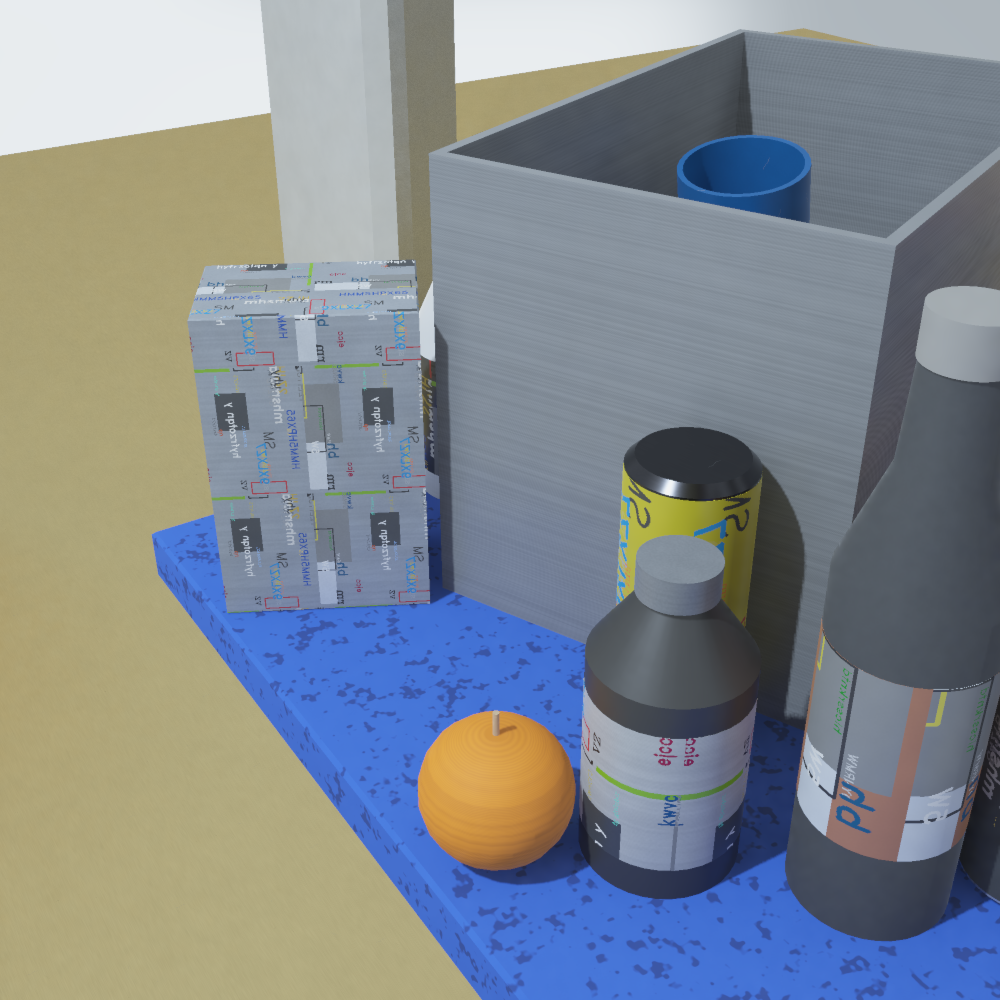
* **d(the box at (314, 432), the bottle at (909, 649)):** 29.3 centimeters
* **the box at (314, 432) range from camera:** 59.1 centimeters
* **camera range to the bottle at (909, 649):** 40.3 centimeters
* **the surface at (33, 903) ↔ the surface at (673, 873) distance:** 144.0 centimeters
* **nearer item, the surface at (673, 873) vs the surface at (33, 903):** the surface at (673, 873)
* **the surface at (548, 758) depth from viewpoint:** 47.8 centimeters
* **the surface at (405, 84) distance from lens:** 298.4 centimeters
